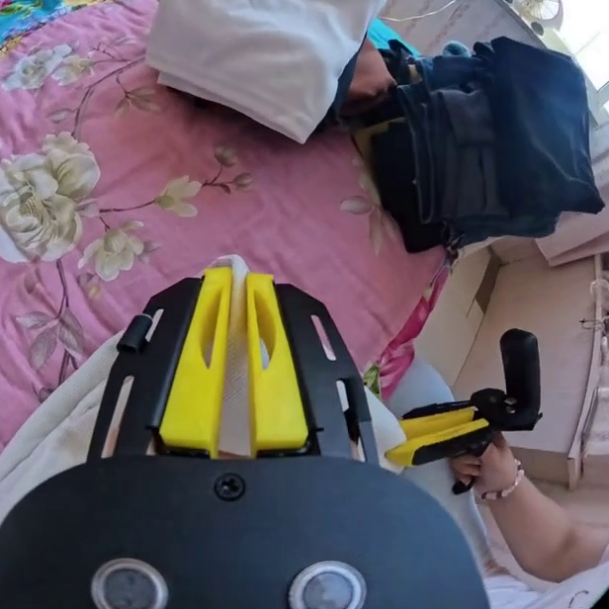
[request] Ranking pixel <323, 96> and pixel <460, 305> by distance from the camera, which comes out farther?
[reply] pixel <460, 305>
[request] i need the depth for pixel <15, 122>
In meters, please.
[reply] 0.173
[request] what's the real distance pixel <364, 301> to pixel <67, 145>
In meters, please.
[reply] 0.416
